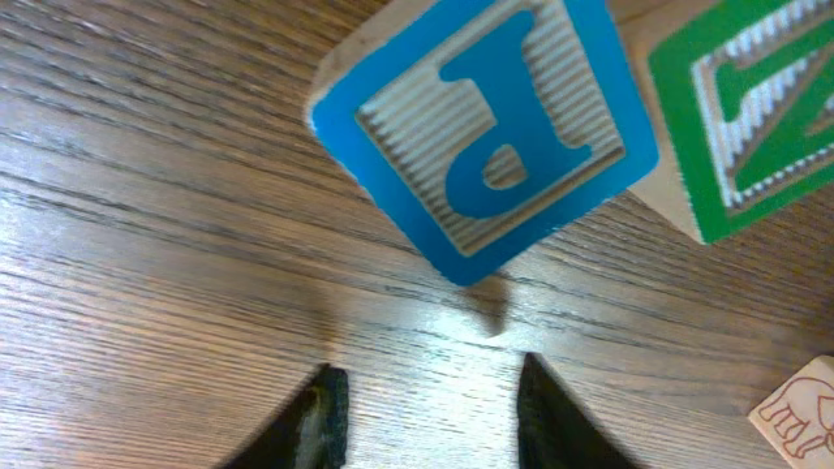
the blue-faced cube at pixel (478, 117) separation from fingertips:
7 centimeters.
